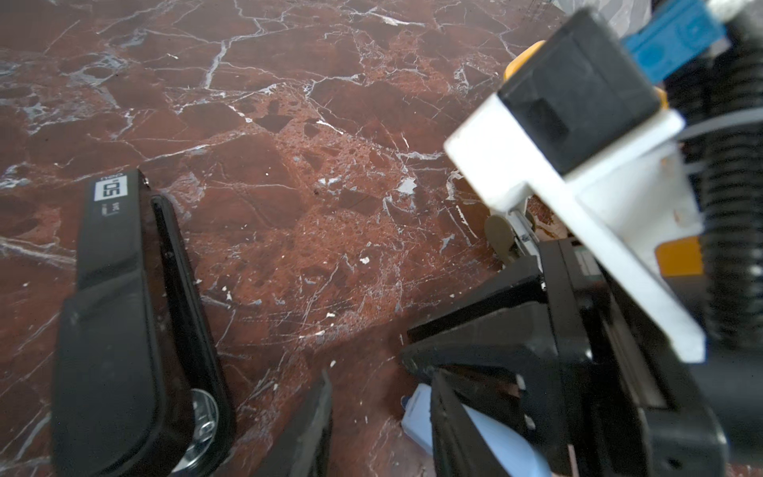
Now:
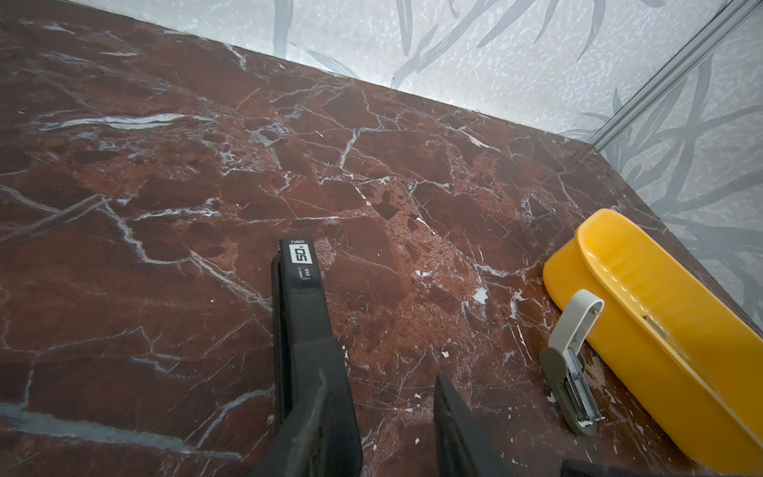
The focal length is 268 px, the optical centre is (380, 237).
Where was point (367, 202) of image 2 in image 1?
[247, 118]
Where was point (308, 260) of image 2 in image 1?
[121, 193]
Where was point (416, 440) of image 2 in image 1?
[332, 363]
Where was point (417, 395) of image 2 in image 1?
[330, 314]
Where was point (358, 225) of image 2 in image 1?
[236, 147]
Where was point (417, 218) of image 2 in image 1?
[318, 122]
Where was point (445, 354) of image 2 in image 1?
[364, 260]
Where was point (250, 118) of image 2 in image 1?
[67, 59]
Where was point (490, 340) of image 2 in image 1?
[423, 230]
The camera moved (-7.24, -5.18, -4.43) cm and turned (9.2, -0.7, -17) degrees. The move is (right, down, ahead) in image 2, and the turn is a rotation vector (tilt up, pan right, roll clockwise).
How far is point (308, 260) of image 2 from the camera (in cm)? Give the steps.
In image 1: (121, 193)
Lens distortion: small
Without the rotation = (121, 193) rotated by (-9.2, 0.7, 17) degrees = (153, 166)
Disparity in x = 153 - 308 = -155 px
Pixels from centre = 153 - 380 = -227 px
Depth = (focal length × move right - pixels from centre × move ahead) / disparity = (268 × (-7.24) - (-227) × (-4.43)) / (-155) = (-1940.32 - 1005.61) / (-155) = -2945.93 / (-155) = 19.0 cm
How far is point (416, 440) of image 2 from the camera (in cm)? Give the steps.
In image 1: (332, 363)
Lens distortion: small, but non-square pixels can throw off triangulation
Depth by eye ≈ 18.4 cm
